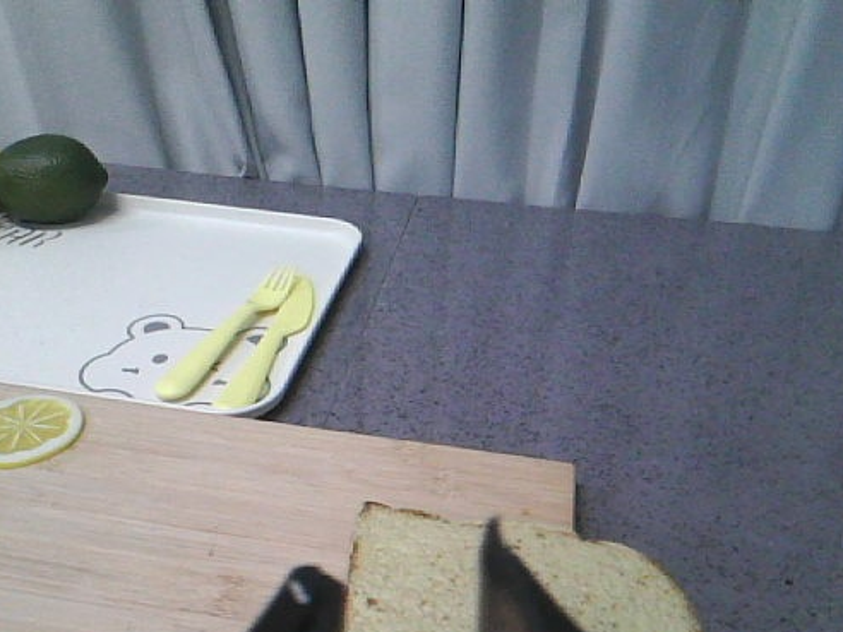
how far to the wooden cutting board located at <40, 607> from the fingertips
Measure in centimetres.

28.1cm

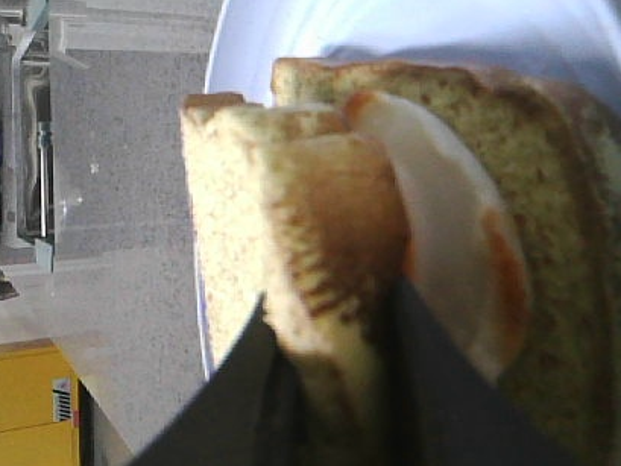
how far to the bread located at <591, 375> from the fingertips
Measure in centimetres.

4.1cm

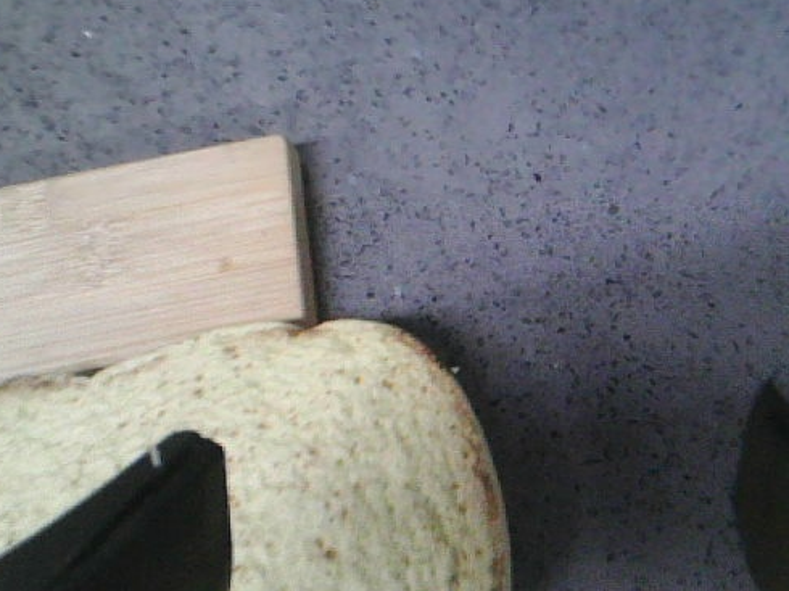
how far to the wooden cutting board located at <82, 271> from the fingertips
Measure in centimetres.

18.8cm

